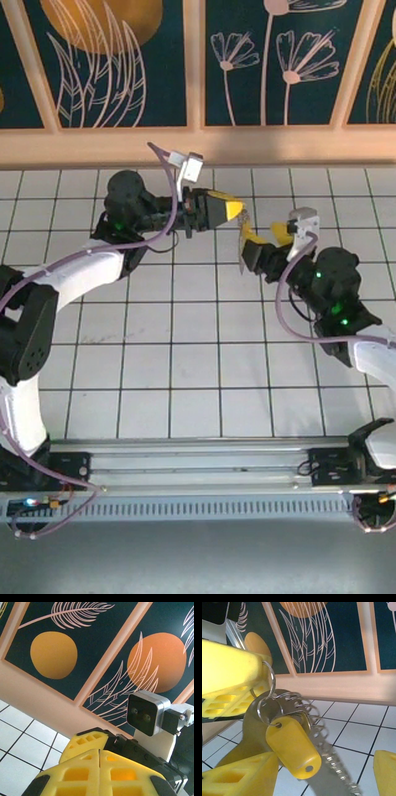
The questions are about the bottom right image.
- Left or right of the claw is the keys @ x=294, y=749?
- left
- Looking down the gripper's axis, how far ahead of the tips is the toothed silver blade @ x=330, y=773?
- 9mm
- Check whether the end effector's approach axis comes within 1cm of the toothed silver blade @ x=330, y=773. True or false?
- false
